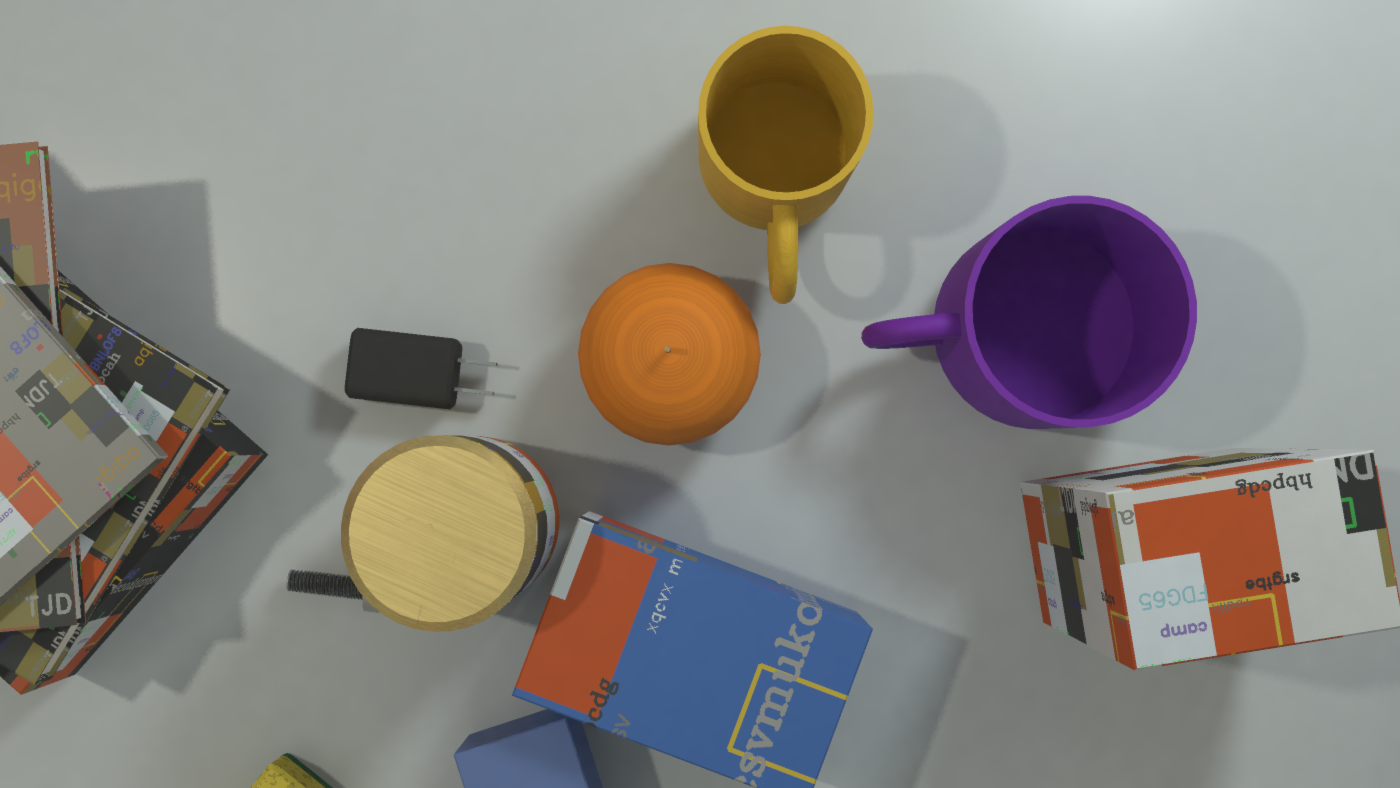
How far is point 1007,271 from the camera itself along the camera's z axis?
0.73 meters

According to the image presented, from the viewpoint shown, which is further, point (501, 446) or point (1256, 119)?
point (1256, 119)

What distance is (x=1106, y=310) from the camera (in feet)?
2.40

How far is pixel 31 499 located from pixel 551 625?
20.4 cm

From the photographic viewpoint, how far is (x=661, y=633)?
66.2 centimetres

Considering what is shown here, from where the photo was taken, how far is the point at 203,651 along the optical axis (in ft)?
2.40

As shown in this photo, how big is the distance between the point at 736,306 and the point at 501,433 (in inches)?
4.98

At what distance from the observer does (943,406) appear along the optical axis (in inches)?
28.87

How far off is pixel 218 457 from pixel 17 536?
82 millimetres

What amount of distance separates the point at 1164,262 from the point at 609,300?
22.3cm

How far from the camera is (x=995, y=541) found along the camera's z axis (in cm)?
73.2

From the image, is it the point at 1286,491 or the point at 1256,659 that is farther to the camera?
the point at 1256,659

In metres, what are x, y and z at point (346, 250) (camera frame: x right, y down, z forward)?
(-0.157, -0.064, 0.735)

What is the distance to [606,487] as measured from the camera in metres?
0.73

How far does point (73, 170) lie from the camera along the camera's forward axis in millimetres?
736

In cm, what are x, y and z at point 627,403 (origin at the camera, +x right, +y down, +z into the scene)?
(-2.9, 0.4, 67.2)

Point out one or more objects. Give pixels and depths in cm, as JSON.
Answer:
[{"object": "mug", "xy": [1060, 316], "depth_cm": 73.0}, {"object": "box", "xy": [693, 656], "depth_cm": 66.1}]

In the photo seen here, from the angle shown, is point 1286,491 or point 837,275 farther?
point 837,275
